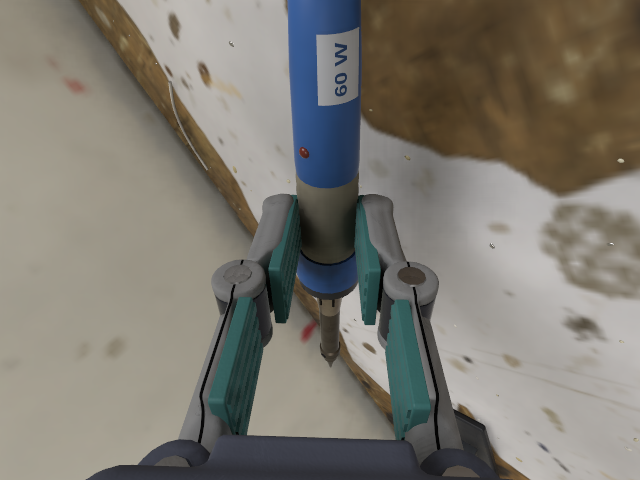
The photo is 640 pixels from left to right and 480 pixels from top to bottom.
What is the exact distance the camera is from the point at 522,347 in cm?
19.0

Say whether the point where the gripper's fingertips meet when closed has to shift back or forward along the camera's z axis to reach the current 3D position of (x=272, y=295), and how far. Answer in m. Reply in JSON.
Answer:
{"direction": "back", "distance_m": 0.023}

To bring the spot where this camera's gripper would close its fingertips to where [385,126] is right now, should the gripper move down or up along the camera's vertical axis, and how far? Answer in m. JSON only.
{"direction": "up", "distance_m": 0.049}

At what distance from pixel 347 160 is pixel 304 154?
0.014 meters

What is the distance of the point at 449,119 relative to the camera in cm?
13.4

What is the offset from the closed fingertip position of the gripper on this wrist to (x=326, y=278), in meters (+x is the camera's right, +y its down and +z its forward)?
(0.000, 0.015, 0.021)

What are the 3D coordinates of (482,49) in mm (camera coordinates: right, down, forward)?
(49, -57, 112)

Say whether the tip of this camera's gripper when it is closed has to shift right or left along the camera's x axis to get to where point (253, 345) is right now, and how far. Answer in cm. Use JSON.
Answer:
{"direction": "left", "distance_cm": 2.0}

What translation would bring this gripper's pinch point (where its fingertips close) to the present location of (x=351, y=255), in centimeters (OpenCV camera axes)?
(1.1, 0.5, 1.9)

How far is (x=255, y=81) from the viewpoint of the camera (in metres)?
0.193

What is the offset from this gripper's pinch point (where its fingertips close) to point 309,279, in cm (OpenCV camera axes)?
(-0.7, 1.6, 2.5)

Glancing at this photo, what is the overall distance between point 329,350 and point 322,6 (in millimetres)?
187

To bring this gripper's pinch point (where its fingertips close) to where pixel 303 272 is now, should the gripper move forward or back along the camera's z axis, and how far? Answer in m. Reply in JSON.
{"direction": "forward", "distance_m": 0.025}

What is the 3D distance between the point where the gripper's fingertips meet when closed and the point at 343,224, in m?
0.010

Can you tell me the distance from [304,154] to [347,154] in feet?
0.045

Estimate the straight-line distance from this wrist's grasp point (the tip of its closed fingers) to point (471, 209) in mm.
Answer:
64

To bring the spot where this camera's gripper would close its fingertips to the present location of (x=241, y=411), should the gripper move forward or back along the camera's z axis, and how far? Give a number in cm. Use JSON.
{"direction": "back", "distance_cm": 5.0}

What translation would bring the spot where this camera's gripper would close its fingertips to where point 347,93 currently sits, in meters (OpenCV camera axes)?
(0.005, -0.042, -0.034)

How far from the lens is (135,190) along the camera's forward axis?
28.5 cm

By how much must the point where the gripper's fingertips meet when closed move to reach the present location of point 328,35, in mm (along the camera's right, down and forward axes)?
(-1, -51, -46)
